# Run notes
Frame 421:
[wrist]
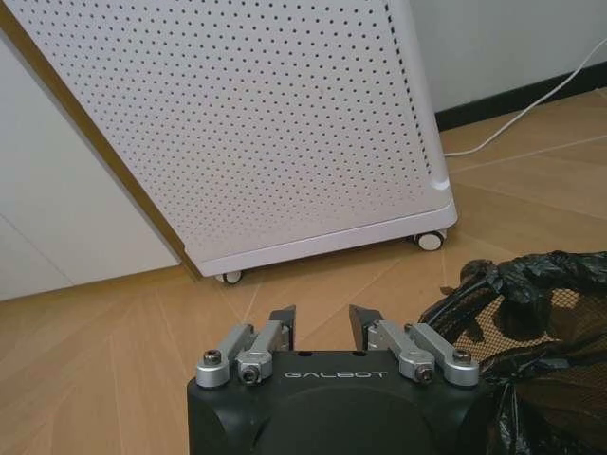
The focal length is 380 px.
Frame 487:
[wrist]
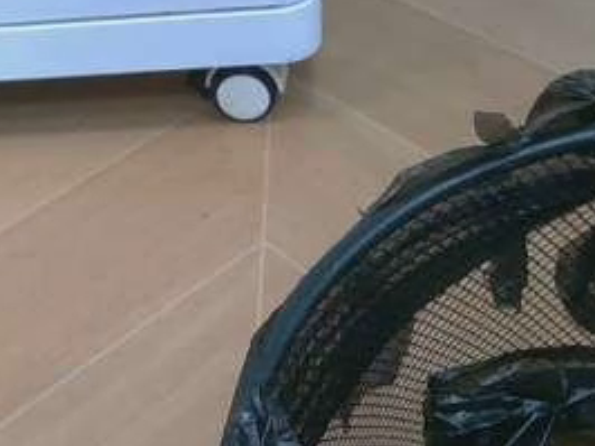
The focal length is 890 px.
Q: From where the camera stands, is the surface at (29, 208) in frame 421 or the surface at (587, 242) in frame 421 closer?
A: surface at (587, 242) in frame 421
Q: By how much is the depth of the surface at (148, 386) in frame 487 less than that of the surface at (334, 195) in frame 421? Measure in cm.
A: 15.2
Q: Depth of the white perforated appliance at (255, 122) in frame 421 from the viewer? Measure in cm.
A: 60.3
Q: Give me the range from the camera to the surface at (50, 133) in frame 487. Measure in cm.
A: 68.5
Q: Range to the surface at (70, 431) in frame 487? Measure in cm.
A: 49.0
